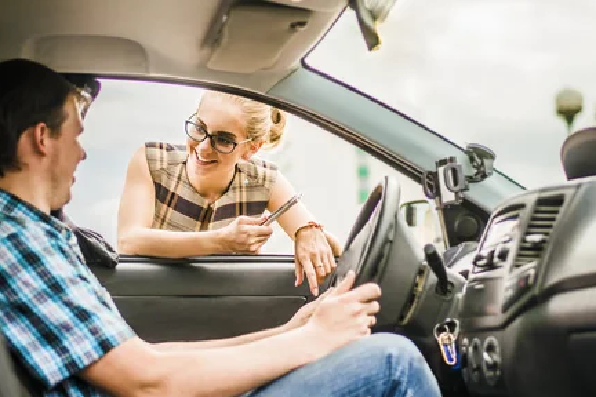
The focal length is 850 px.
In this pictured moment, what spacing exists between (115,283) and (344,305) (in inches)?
43.0

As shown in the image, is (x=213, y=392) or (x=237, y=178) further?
(x=237, y=178)

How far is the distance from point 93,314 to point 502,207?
896mm

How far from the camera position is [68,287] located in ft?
4.49

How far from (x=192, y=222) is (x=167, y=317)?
39 cm

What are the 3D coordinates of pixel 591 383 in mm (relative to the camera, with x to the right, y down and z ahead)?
(501, 317, 1435)

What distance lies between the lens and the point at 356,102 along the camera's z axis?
2.52 m

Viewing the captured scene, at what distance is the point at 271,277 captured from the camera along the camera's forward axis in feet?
8.45

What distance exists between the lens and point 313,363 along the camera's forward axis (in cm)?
155

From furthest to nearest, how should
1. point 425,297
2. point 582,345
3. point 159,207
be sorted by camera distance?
1. point 159,207
2. point 425,297
3. point 582,345

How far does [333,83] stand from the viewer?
2525 millimetres

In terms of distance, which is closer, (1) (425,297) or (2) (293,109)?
(1) (425,297)

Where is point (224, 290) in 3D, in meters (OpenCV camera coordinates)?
(-0.22, 0.27, 2.54)

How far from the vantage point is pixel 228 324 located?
2509 mm

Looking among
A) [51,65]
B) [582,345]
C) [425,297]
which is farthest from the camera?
[51,65]

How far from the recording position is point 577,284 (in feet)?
4.54

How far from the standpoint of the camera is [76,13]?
6.92ft

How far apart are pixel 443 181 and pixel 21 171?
4.27 feet

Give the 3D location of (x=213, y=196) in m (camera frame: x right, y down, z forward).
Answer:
(-0.27, -0.01, 2.77)

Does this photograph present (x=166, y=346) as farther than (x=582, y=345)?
Yes

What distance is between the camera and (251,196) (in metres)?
2.81

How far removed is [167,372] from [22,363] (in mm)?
222

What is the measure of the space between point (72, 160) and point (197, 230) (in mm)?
1230
